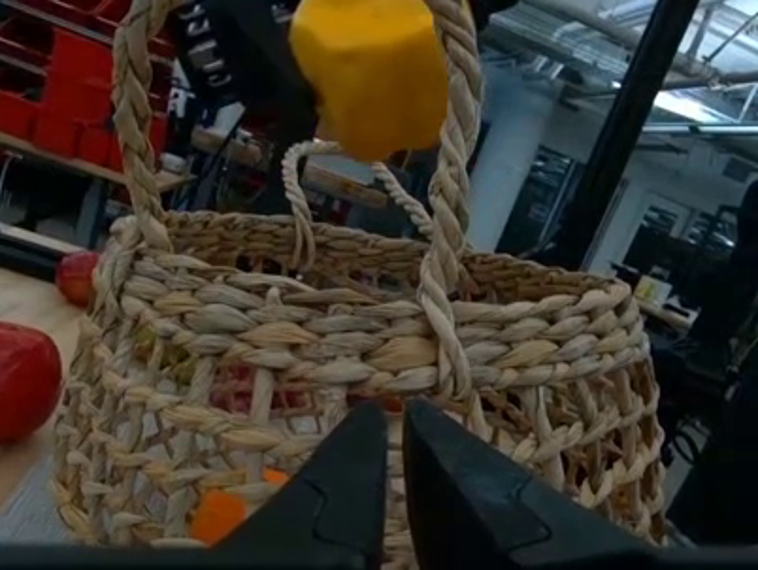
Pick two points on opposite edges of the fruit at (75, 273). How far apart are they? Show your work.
True span ≈ 5.6 cm
Edge pixels: (72, 302), (78, 253)
Apparent span = √((78 − 72)² + (302 − 253)²) = 49 px
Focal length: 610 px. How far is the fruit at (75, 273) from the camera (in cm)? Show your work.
Distance = focal length × true span / apparent span = 610 × 5.6 / 49 = 69.7 cm
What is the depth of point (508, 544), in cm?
6.1
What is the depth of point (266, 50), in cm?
28.0
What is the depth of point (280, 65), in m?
0.275
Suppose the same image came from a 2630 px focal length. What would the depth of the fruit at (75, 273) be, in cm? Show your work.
Distance = focal length × true span / apparent span = 2630 × 5.6 / 49 = 300.6 cm
